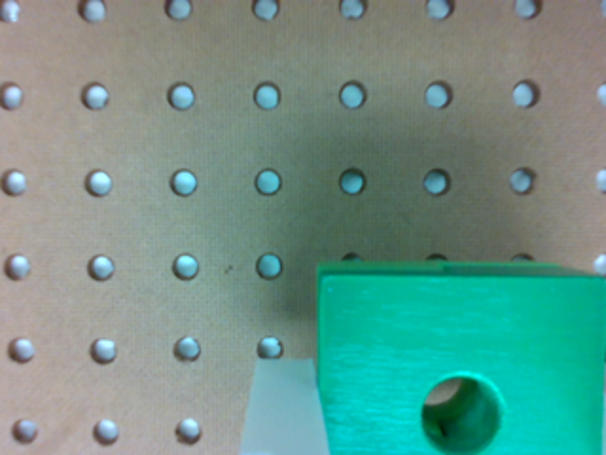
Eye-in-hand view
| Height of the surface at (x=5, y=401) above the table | 0.000 metres. |
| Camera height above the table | 0.169 metres. |
